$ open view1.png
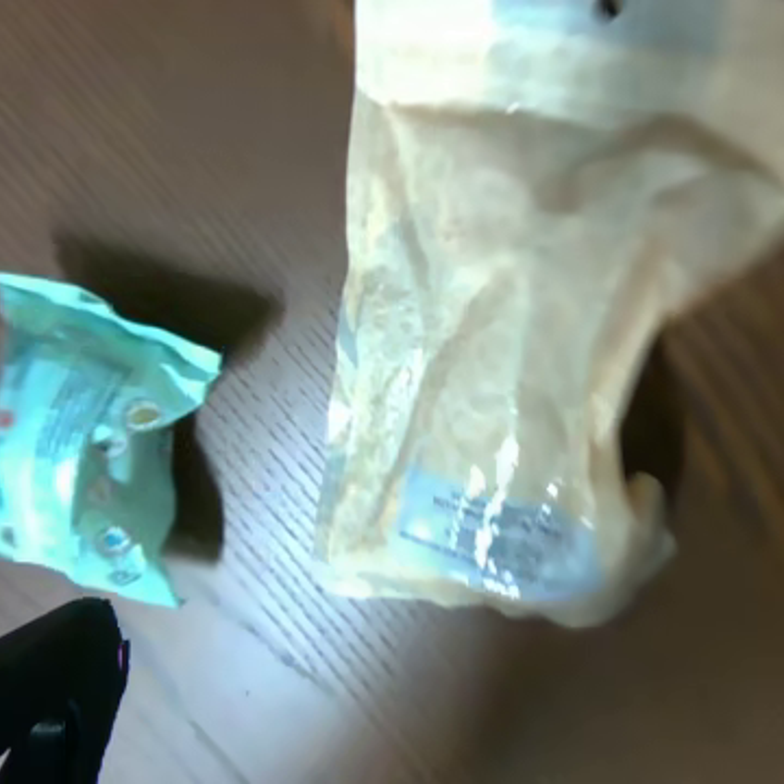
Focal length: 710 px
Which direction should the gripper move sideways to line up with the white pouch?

Right

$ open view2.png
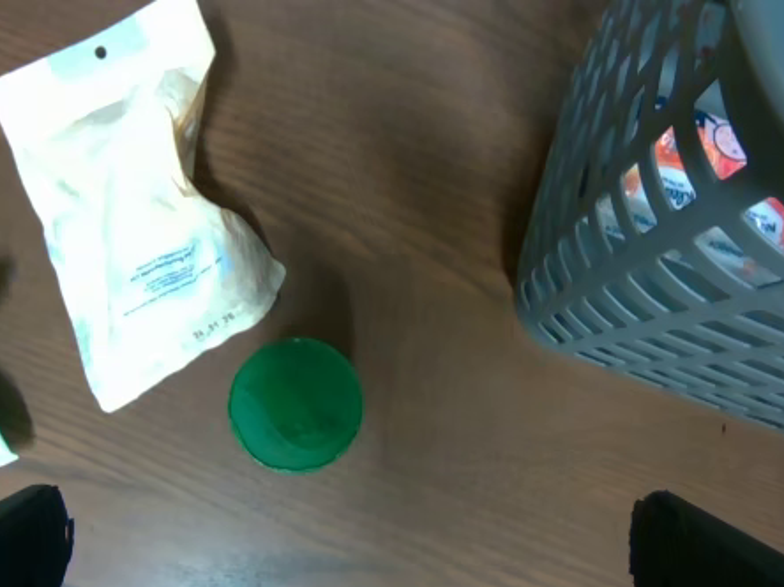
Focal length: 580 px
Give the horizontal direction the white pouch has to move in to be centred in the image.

Right

